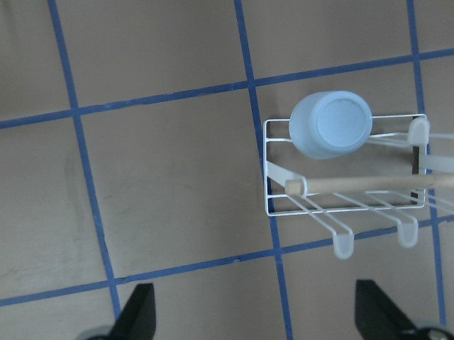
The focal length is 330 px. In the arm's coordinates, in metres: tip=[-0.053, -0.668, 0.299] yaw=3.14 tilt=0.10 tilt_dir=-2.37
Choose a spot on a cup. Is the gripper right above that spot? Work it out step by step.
Cup: pixel (330, 125)
Where the gripper would land: (222, 203)
Error right in the picture ≈ 0.092 m
Error up in the picture ≈ 0.090 m
Picture right, in the arm's axes = (cos(yaw), sin(yaw)) = (cos(3.14), sin(3.14)) = (-1.000, 0.002)
Picture up, in the arm's axes = (-sin(yaw), cos(yaw)) = (-0.002, -1.000)
Move = error right × picture right + error up × picture up = 0.092 × (-1.000, 0.002) + 0.090 × (-0.002, -1.000) = (-0.092, -0.090) m
Goal = tip + move = (-0.053, -0.668) + (-0.092, -0.090) = (-0.145, -0.758) m
Length of the move = √((-0.092)² + (-0.090)²) = 0.129 m
Lined up (within 0.02 m)? 0.129 ≥ 0.02, so no
